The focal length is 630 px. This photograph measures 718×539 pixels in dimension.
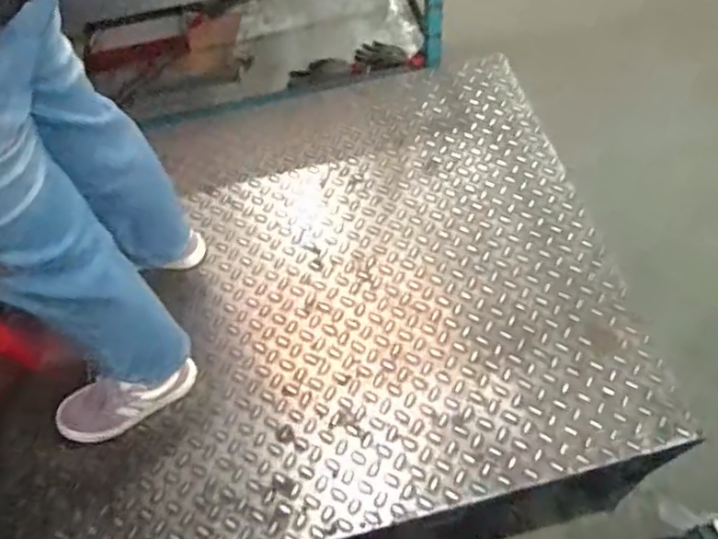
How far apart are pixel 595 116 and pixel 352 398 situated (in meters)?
1.262

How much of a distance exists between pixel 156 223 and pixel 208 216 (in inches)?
7.53

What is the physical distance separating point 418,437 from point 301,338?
29.1cm

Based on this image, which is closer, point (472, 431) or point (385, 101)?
point (472, 431)

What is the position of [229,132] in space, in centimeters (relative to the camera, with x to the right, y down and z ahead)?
(-31.6, -33.5, 151.6)

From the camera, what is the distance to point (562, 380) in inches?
45.75

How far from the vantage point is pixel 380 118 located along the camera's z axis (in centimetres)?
149.6

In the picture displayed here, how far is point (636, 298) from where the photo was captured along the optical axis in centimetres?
171.5

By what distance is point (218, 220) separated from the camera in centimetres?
137.6

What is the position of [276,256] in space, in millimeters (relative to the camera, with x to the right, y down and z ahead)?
(-174, -30, 1331)

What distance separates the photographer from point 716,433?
148.1 cm

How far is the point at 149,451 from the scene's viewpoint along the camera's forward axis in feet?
3.794

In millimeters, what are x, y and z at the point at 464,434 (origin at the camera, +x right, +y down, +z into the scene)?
(189, 291, 1132)

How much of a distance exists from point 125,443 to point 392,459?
48.1 cm

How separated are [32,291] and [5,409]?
0.528m

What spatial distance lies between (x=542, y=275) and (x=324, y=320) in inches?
17.83

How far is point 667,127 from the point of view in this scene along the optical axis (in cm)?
166.8

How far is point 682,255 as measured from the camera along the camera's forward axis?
63.59 inches

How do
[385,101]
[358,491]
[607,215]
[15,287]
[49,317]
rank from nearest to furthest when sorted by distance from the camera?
[15,287]
[49,317]
[358,491]
[385,101]
[607,215]

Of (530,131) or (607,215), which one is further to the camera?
(607,215)

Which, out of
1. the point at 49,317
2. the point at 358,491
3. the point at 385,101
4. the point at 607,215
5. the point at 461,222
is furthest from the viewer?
the point at 607,215

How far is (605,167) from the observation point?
1.862 metres

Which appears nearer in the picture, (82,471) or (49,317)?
(49,317)
